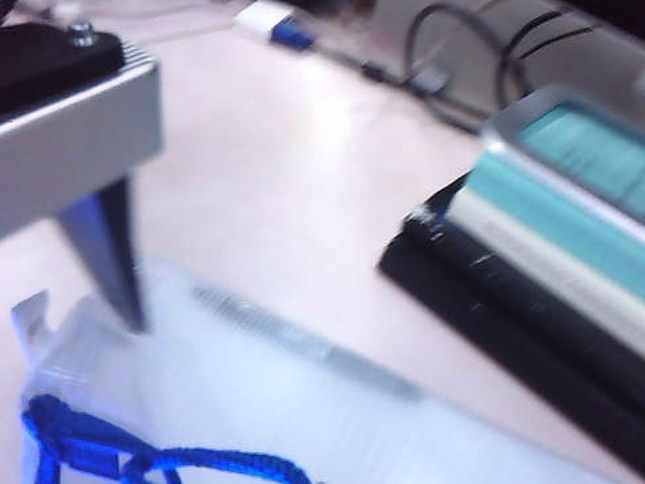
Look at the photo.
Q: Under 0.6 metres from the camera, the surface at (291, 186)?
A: yes
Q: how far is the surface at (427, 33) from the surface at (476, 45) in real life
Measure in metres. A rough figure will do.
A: 0.06 metres
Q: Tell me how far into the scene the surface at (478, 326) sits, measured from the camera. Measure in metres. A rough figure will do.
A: 0.37 metres
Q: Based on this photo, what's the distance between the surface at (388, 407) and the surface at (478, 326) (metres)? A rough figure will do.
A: 0.08 metres
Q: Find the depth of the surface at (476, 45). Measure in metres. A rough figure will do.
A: 0.57 metres
